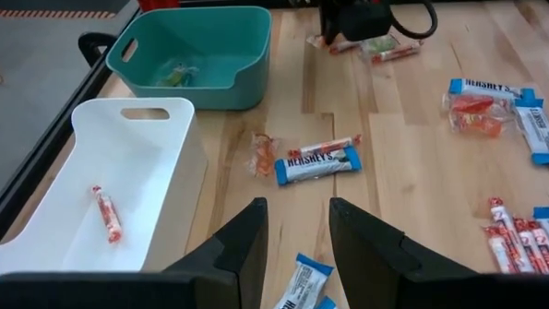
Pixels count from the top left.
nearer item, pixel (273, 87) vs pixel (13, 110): pixel (273, 87)
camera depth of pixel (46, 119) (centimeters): 176
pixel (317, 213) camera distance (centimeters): 31
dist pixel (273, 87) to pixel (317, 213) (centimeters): 21
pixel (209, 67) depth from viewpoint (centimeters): 47
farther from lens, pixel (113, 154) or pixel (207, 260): pixel (113, 154)
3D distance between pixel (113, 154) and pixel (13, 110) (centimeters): 207
